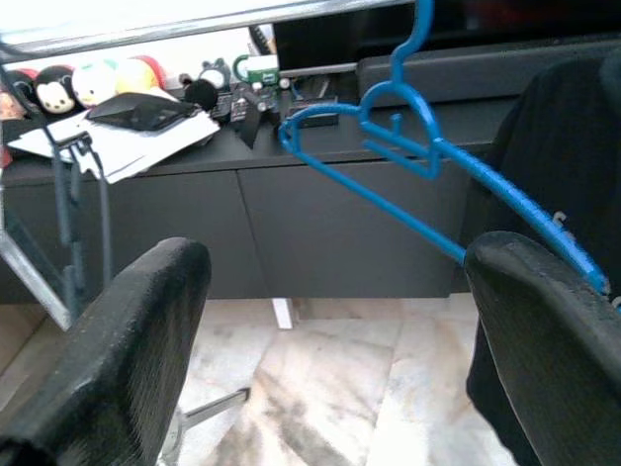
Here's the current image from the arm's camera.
<question>Check whether the distance from the camera to point column 66, row 107 exceeds 200 centimeters.</question>
<answer>No.</answer>
<question>Okay, point column 116, row 181 versus point column 292, row 265: which one's closer to the camera?</question>
<answer>Point column 116, row 181.</answer>
<question>Give me the range from the camera to point column 333, row 101. Round it.</question>
<answer>About 78 centimeters.</answer>
<question>What depth would a depth sensor at the camera report for point column 329, row 410? Round it.</question>
<answer>About 90 centimeters.</answer>
<question>Give me the direct distance from point column 116, row 181 to point column 329, row 410. Round it.</question>
<answer>About 65 centimeters.</answer>
